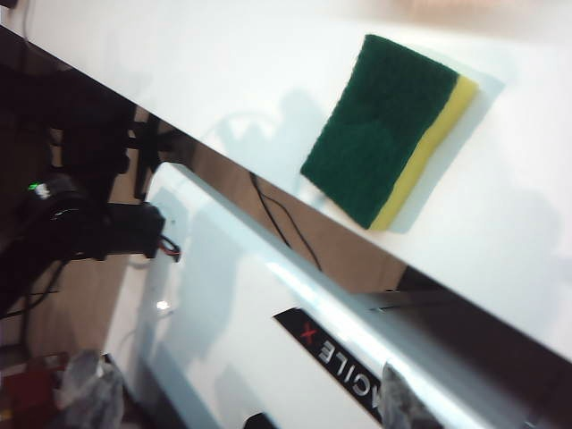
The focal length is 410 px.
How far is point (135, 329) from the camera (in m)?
0.536
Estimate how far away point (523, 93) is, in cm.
21.8
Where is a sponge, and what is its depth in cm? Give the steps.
Position in the image: (402, 102)
Endpoints: (341, 206), (424, 56)
Apparent size = sqrt((424 - 341)**2 + (206 - 56)**2) = 171 px
True size ~ 10.1 cm
Distance from the camera = focal length * true size / apparent size = 410 * 10.1 / 171 = 24.2 cm
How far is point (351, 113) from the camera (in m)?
0.266
